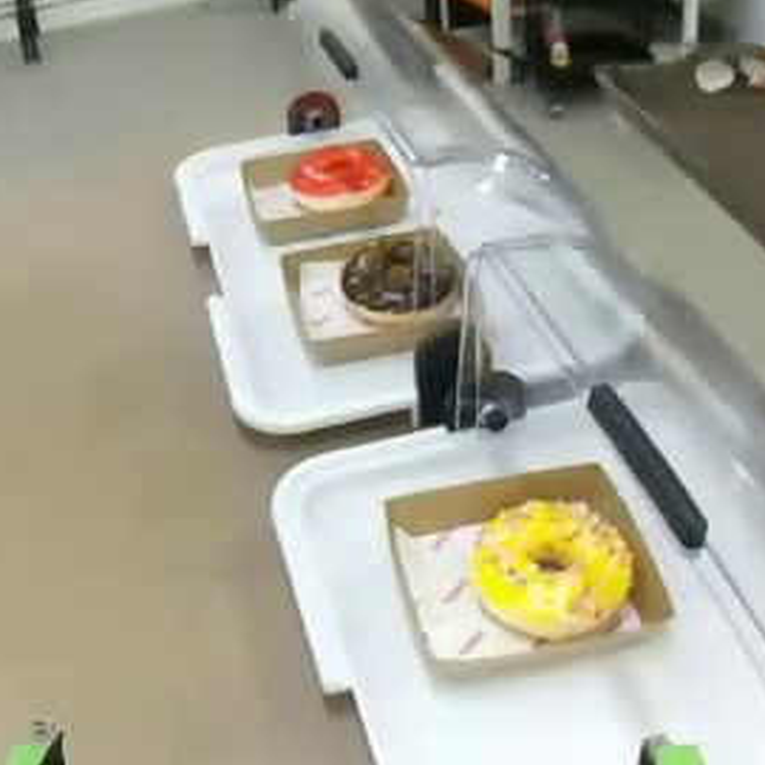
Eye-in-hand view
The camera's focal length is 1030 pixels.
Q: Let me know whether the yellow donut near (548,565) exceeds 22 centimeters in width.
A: No
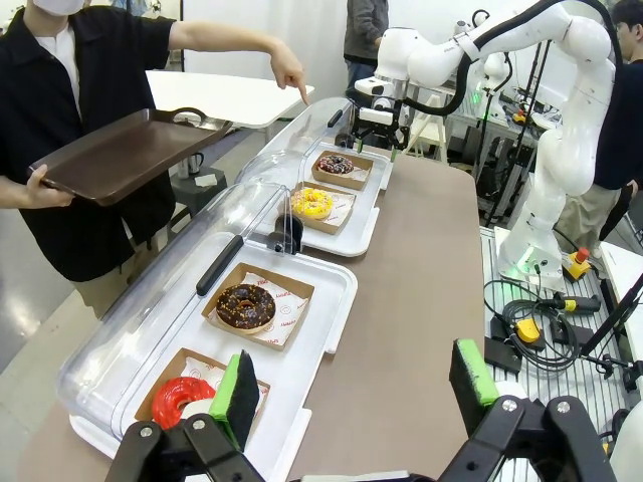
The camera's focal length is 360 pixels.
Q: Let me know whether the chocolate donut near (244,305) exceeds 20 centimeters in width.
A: No
